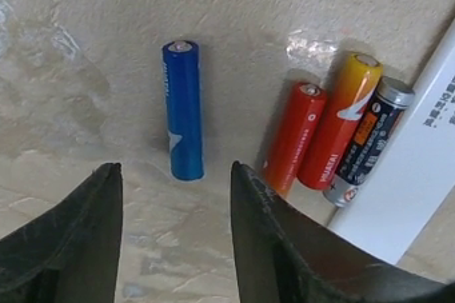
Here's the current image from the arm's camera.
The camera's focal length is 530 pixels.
**Question:** depth from camera for the blue battery @ x=179, y=54
Use m.
**Answer:** Roughly 0.144 meters.

**Question:** I'm curious how long the blue battery @ x=179, y=54 is. Use m.
**Answer:** Roughly 0.043 meters.

